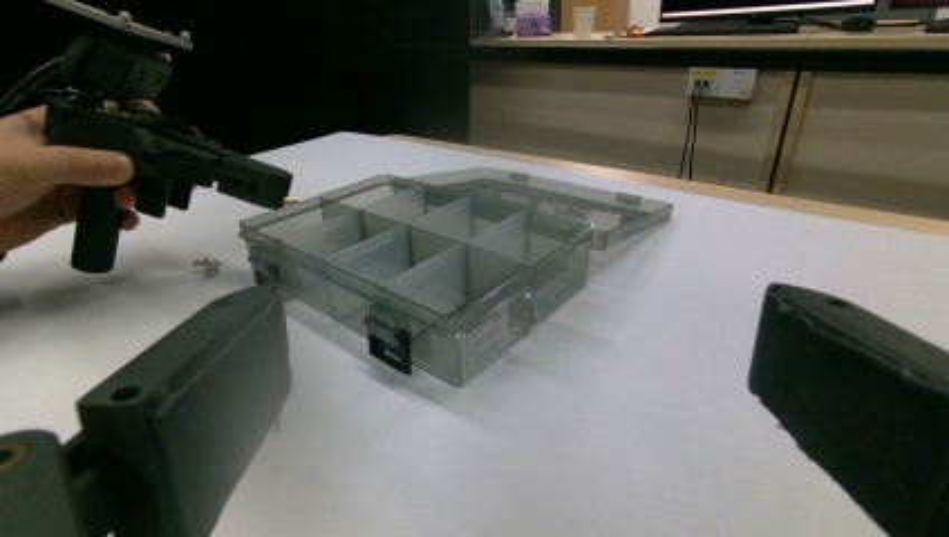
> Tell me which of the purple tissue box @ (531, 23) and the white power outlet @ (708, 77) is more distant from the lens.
purple tissue box
